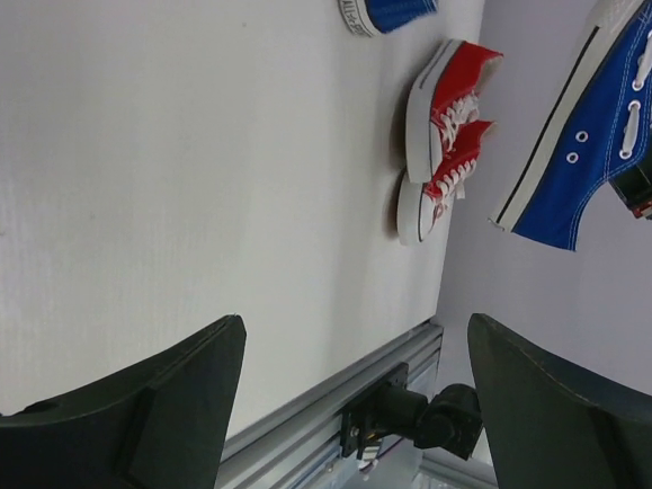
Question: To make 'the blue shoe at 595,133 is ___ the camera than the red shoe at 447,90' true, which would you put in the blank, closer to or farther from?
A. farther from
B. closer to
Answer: B.

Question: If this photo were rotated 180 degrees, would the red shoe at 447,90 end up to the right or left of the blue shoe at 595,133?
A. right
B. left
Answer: A.

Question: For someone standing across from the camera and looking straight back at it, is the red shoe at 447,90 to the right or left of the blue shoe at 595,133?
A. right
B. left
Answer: A.

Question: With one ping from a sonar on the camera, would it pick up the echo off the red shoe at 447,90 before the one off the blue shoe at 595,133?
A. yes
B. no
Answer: B.

